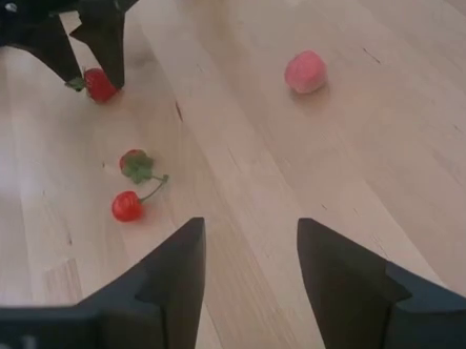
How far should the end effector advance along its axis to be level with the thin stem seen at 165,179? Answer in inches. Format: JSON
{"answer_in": 7.2}

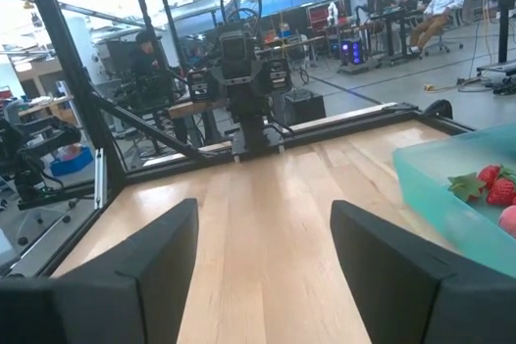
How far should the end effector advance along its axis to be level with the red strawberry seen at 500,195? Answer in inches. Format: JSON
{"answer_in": 9.3}

